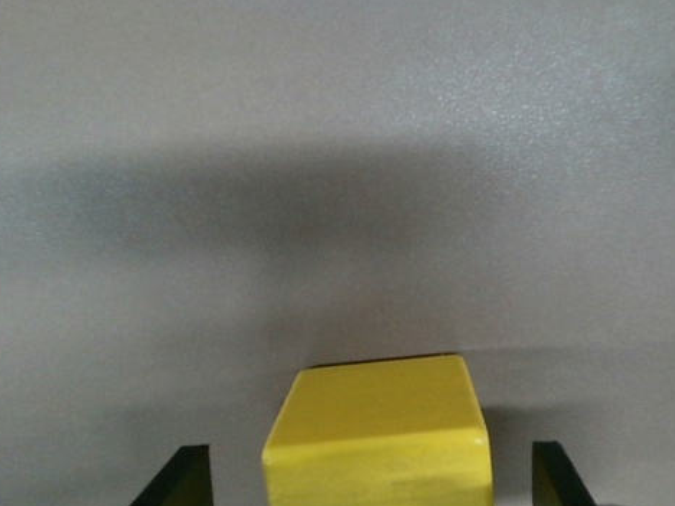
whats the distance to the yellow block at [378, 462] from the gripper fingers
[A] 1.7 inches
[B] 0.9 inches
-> A
